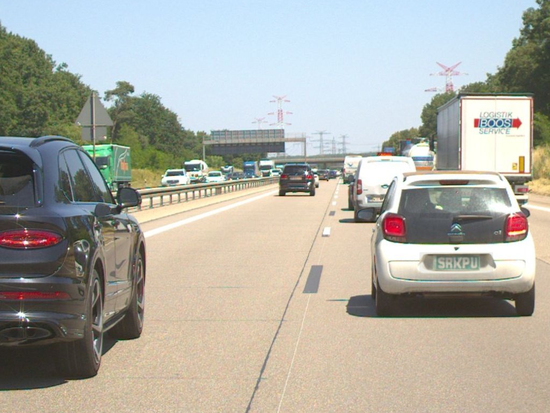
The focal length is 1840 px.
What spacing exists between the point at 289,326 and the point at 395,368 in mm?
3585

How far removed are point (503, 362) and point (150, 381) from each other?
2.87 m

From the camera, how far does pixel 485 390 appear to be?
1218 cm

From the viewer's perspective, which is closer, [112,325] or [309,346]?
[112,325]

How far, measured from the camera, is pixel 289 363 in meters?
13.8

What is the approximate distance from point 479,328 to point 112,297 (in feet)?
14.8

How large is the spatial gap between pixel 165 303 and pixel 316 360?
18.2ft

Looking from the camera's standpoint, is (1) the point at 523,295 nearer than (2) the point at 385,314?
Yes

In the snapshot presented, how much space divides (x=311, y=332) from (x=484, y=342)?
1786 mm

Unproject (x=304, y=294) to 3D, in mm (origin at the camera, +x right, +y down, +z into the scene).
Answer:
(330, 984, 20700)

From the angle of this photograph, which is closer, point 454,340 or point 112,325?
point 112,325

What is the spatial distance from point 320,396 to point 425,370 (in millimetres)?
1646

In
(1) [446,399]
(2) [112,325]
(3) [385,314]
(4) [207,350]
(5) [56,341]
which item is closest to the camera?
(5) [56,341]

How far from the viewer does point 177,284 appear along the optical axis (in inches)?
890

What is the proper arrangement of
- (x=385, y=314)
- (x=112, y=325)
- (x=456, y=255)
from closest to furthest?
(x=112, y=325), (x=456, y=255), (x=385, y=314)

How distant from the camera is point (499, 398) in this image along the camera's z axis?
11.8 m

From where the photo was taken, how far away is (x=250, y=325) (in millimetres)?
17117

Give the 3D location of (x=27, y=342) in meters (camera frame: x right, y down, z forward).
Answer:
(-1.39, 0.76, 10.34)

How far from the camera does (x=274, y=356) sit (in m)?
14.4

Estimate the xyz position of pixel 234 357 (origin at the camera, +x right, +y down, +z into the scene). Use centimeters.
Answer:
(-31, 116, 1429)

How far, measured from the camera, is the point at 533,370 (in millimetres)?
13333

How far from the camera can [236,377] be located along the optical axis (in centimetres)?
1289

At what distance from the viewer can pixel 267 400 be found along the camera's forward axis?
11713 millimetres
